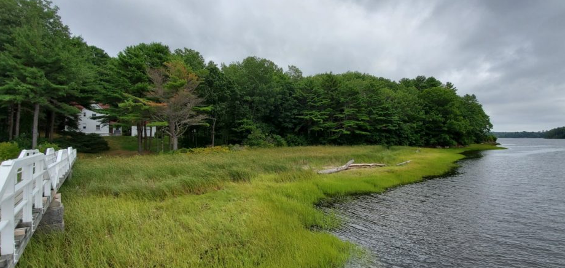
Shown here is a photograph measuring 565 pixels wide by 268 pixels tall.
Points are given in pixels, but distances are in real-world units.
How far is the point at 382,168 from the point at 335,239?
13.7 m

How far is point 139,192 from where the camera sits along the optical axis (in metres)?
9.48

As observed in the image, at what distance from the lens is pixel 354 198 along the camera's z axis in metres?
11.4

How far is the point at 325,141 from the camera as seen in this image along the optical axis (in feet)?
139

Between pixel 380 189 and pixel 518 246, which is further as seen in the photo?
pixel 380 189

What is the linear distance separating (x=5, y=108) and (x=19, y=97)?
991 centimetres

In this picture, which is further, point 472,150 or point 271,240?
point 472,150

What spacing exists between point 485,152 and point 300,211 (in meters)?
50.2

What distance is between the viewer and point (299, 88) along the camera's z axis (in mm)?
43461

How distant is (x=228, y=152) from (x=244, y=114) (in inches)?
508

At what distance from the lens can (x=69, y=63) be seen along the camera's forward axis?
24.8m

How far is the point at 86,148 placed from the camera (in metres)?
29.9

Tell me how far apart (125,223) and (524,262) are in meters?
9.67

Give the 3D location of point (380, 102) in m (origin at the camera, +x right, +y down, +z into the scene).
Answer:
(17.54, -5.63, 44.65)

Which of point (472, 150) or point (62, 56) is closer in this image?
point (62, 56)

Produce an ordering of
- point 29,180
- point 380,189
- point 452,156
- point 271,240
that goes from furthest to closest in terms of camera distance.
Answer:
point 452,156 > point 380,189 > point 271,240 > point 29,180

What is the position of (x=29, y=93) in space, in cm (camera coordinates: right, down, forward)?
(-2179, -346, 2286)

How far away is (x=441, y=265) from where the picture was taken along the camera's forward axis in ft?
18.3

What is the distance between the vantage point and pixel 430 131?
158ft

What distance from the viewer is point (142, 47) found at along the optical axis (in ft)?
96.5

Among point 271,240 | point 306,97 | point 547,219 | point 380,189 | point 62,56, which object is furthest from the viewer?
point 306,97

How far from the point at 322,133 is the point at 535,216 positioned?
35.7 metres

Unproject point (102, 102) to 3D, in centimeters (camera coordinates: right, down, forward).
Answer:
(-2053, -354, 2994)
